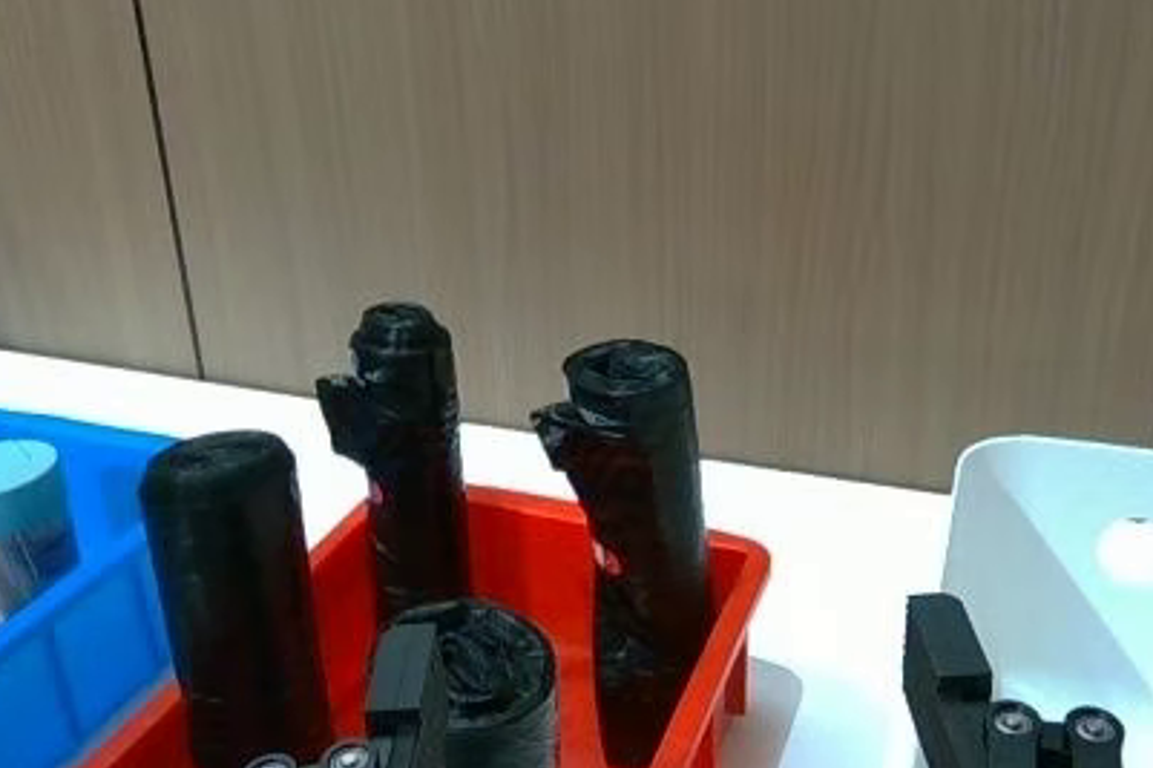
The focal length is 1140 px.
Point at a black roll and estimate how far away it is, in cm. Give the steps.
Pixel: (222, 501)
Endpoints: (179, 676), (318, 653)
Size in pixels = √((318 - 179)² + (676 - 653)²) = 141 px
Physical size ≈ 4.1 cm
Depth = focal length · physical size / size in pixels = 1140 · 4.1 / 141 = 33.1 cm
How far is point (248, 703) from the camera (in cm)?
34.6
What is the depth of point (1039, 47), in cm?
53.3
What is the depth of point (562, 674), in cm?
48.5
